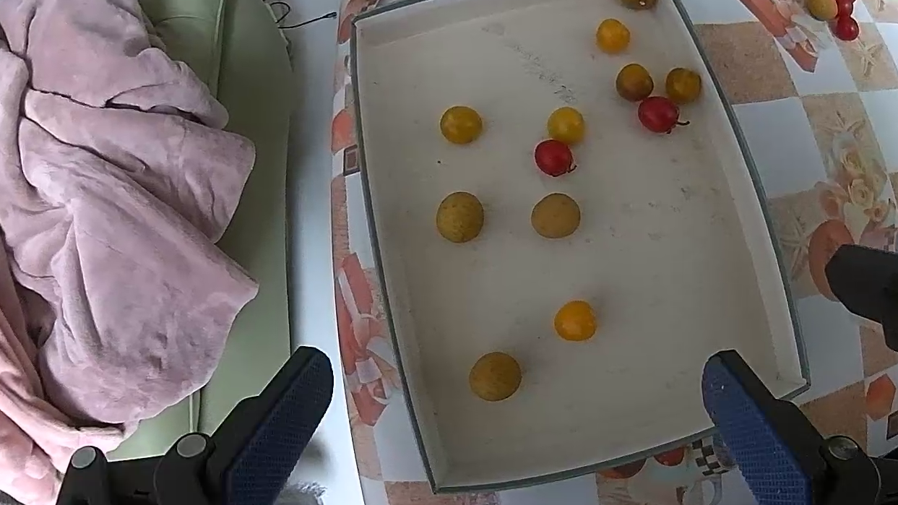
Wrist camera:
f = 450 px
Operator: Splitting the image down the middle, would the left piece hold more or less of the shallow white tray located at [673, 255] than the right piece?
A. more
B. less
Robot: B. less
Operator: When adding a border on one side to centre the shallow white tray located at [673, 255], which side is left without a border, left or right?
A. right
B. left
Robot: B. left
